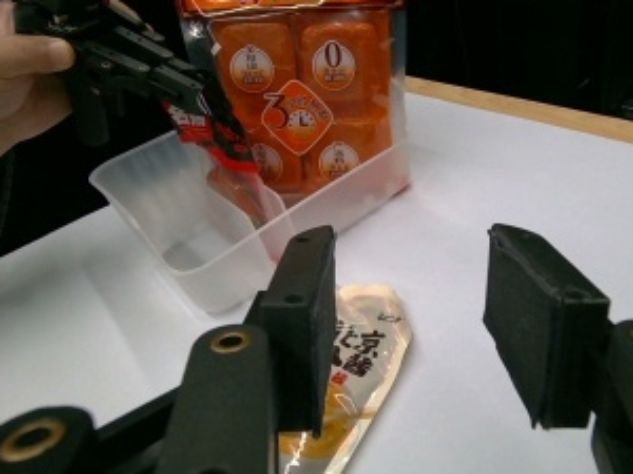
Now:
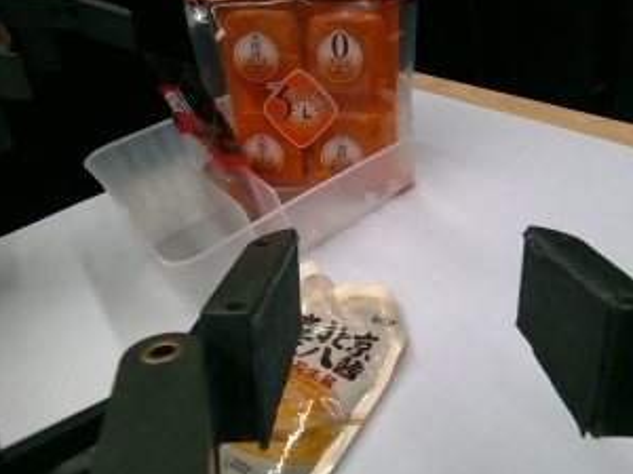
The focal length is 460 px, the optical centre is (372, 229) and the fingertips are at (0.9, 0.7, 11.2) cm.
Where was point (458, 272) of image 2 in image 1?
[458, 269]
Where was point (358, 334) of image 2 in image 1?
[365, 332]
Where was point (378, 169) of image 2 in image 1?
[375, 172]
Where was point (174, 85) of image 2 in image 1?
[176, 99]
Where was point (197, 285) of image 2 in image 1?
[206, 293]
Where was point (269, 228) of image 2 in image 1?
[273, 233]
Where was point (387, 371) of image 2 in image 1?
[395, 366]
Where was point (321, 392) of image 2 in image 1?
[333, 389]
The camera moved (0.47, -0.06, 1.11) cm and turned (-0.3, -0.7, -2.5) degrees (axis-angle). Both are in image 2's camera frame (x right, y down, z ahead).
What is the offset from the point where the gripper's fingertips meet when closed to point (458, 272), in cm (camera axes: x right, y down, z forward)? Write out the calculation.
In image 1: (458, 269)
Lens distortion: small
With the camera's turn undone = (458, 269) rotated by (0.3, 0.7, 2.5) degrees = (462, 271)
Disparity in x = 462 − 458 = 4 px, too small to triangulate
Depth by eye ≈ 31.2 cm
Right of the camera = (x − centre x) × depth ÷ focal length = (458 − 372) × 31.2 ÷ 460 = 5.8 cm
Down from the camera = (y − centre y) × depth ÷ focal length = (272 − 229) × 31.2 ÷ 460 = 2.9 cm
From the fingertips = (right, down, depth) − fingertips = (5.8, 2.9, 31.2) − (0.9, 0.7, 11.2) = (4.9, 2.2, 20.0) cm
Between the fingers? no
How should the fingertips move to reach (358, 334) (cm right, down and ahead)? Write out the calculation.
In image 1: (365, 332)
Lens distortion: small
With the camera's turn undone = (365, 332) rotated by (0.3, 0.7, 2.5) degrees = (366, 329)
Disparity in x = 366 − 358 = 8 px, too small to triangulate
Depth by eye ≈ 27.4 cm
Right of the camera = (x − centre x) × depth ÷ focal length = (358 − 372) × 27.4 ÷ 460 = -0.8 cm
Down from the camera = (y − centre y) × depth ÷ focal length = (334 − 229) × 27.4 ÷ 460 = 6.3 cm
From the fingertips = (right, down, depth) − fingertips = (-0.8, 6.3, 27.4) − (0.9, 0.7, 11.2) = (-1.7, 5.6, 16.2) cm
Between the fingers? no
